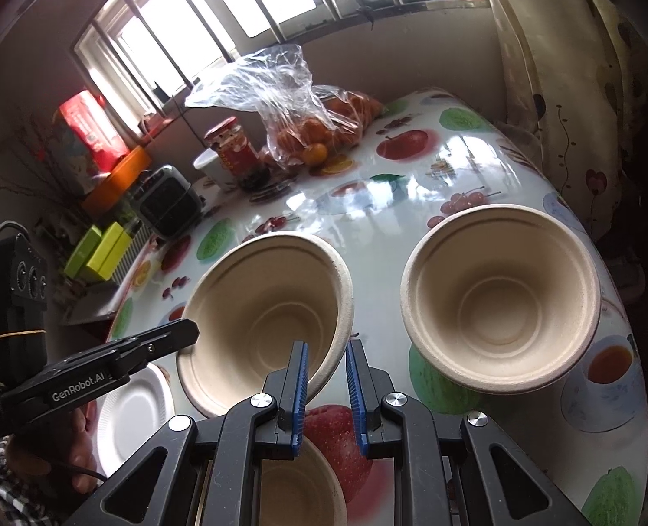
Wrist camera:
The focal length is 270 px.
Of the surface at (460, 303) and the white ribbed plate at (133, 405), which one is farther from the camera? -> The white ribbed plate at (133, 405)
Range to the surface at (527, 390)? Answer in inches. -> 3.5 inches
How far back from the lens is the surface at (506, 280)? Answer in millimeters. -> 169 millimeters
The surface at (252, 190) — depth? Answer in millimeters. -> 464 millimeters
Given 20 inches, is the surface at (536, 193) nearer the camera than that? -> Yes
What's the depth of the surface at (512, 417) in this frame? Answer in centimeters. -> 11.6 centimeters
